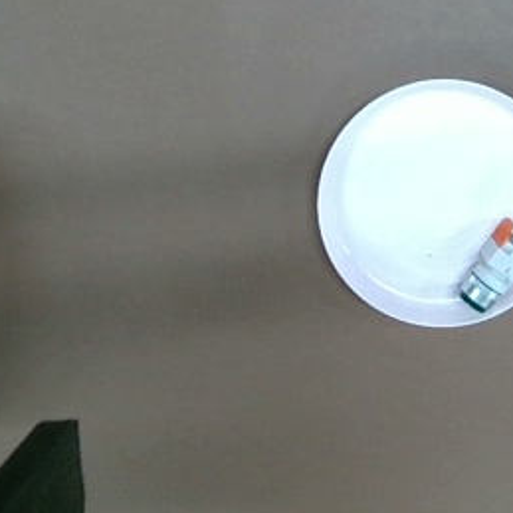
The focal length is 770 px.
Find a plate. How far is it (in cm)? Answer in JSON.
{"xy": [442, 159], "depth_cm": 57.3}
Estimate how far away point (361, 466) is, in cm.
60.6
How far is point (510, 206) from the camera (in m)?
0.575
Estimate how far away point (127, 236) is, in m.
0.589
